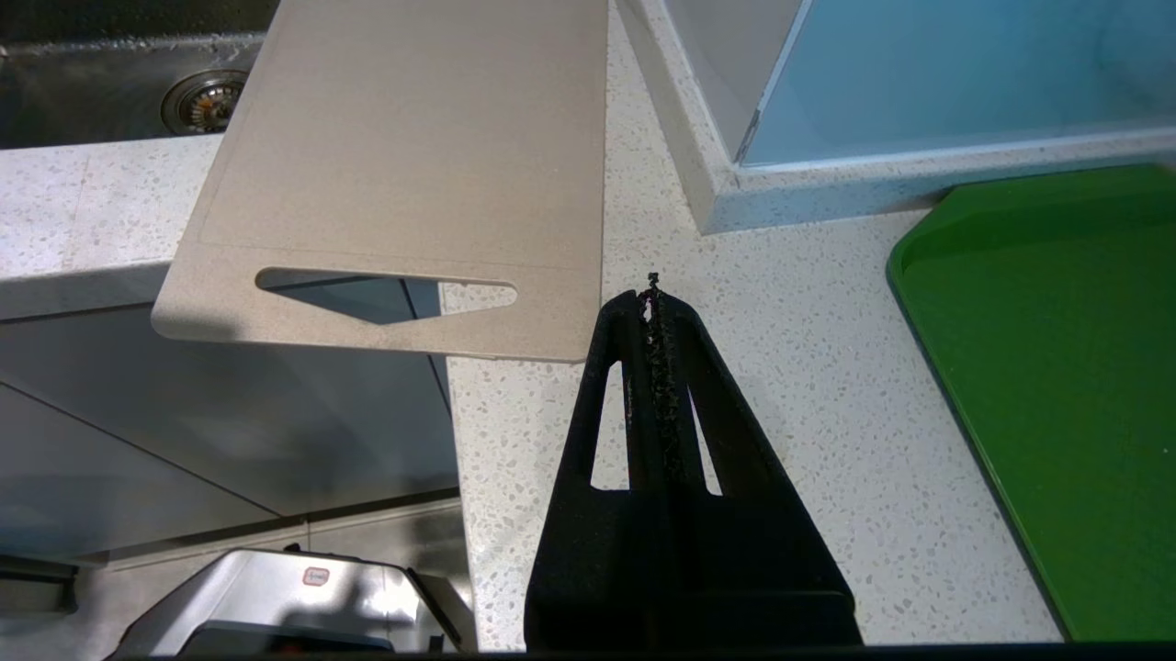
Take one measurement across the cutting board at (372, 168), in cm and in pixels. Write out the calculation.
Real size: about 25.5 cm
Edges: (215, 160), (601, 181)
Apparent size = sqrt((601 - 215)^2 + (181 - 160)^2) = 387 px
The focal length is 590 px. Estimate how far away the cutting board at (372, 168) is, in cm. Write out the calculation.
Distance from the camera = focal length * real size / apparent size = 590 * 25.5 / 387 = 38.9 cm
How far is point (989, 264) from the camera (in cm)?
43.3
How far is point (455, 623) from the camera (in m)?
0.830
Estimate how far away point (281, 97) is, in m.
0.412
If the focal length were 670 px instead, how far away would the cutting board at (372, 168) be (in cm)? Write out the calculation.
Distance from the camera = focal length * real size / apparent size = 670 * 25.5 / 387 = 44.1 cm
